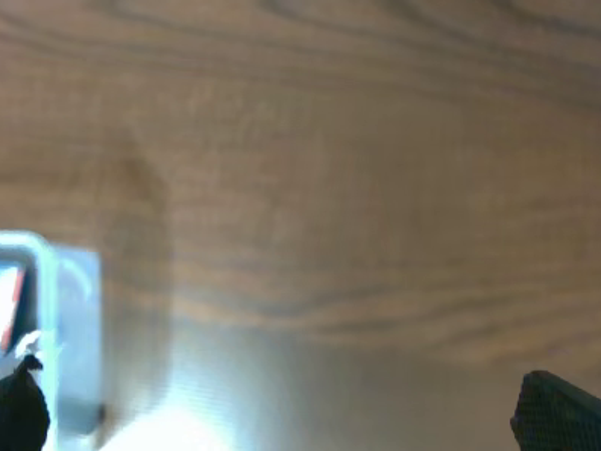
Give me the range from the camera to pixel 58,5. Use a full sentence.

Pixel 58,5 lies at roughly 394 millimetres from the camera.

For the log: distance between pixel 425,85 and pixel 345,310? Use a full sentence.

The 3D distance between pixel 425,85 and pixel 345,310 comes to 180 millimetres.

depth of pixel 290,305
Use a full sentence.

The estimated depth of pixel 290,305 from the camera is 373 millimetres.

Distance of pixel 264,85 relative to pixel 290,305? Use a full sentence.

Taking depth into account, pixel 290,305 and pixel 264,85 are 171 millimetres apart.

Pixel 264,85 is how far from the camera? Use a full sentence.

The camera's distance to pixel 264,85 comes out to 383 millimetres.

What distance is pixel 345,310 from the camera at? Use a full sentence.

The camera's distance to pixel 345,310 comes out to 371 millimetres.

